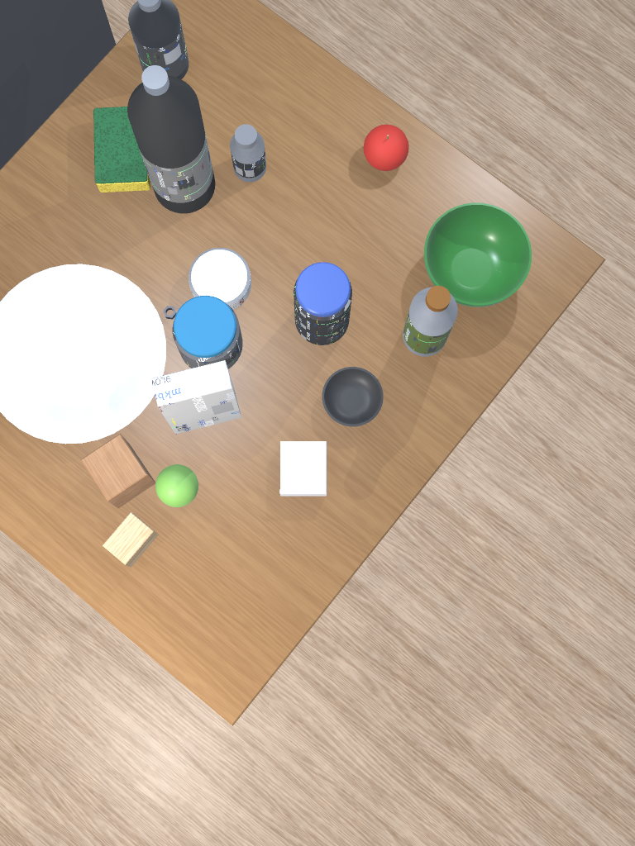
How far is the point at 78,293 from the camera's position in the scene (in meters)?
1.57

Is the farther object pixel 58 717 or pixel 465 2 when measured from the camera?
pixel 465 2

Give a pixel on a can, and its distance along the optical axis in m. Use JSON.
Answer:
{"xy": [221, 276], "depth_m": 1.552}

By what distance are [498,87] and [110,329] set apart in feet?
4.45

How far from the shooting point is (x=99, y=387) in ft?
5.10

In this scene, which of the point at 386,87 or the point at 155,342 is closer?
the point at 155,342

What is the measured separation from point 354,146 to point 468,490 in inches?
37.83

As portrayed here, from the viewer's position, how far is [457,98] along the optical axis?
2548 mm

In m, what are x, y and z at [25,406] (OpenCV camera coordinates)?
(-0.396, -0.023, 1.540)

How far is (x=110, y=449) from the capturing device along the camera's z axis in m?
1.46

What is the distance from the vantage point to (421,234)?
5.256ft

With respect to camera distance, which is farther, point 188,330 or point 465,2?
point 465,2

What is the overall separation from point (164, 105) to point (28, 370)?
1.416ft

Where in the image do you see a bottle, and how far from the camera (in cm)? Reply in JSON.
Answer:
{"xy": [248, 154], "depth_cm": 153.6}

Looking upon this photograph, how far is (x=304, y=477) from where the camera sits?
150.8cm

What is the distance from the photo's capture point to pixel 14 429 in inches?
60.86

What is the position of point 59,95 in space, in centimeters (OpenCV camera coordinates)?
(-51.6, -65.5, 227.0)

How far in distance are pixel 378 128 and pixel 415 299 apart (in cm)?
28.5

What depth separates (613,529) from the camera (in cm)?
236.5
